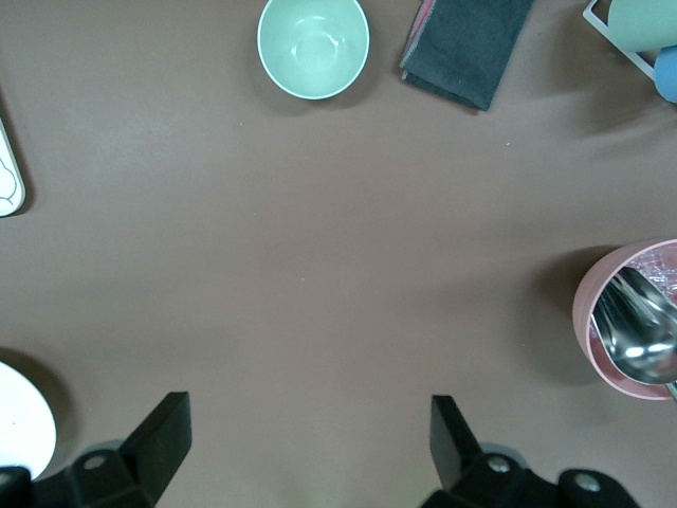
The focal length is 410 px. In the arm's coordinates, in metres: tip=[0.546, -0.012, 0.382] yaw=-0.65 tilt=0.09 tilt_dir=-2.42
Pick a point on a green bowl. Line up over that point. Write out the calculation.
Green bowl: pixel (313, 41)
Going straight down, the gripper lands at: (334, 243)
Offset right in the picture ≈ -0.020 m
Offset up in the picture ≈ 0.242 m
Picture right, in the arm's axes = (cos(yaw), sin(yaw)) = (cos(-0.65), sin(-0.65)) = (0.796, -0.605)
Picture up, in the arm's axes = (-sin(yaw), cos(yaw)) = (0.605, 0.796)
Move = offset right × picture right + offset up × picture up = -0.020 × (0.796, -0.605) + 0.242 × (0.605, 0.796) = (0.130, 0.205) m
New position = tip + move = (0.546, -0.012) + (0.130, 0.205) = (0.676, 0.193) m
Distance to move = √(0.130² + 0.205²) = 0.243 m
Already lined up (within 0.02 m)? 0.243 ≥ 0.02, so no
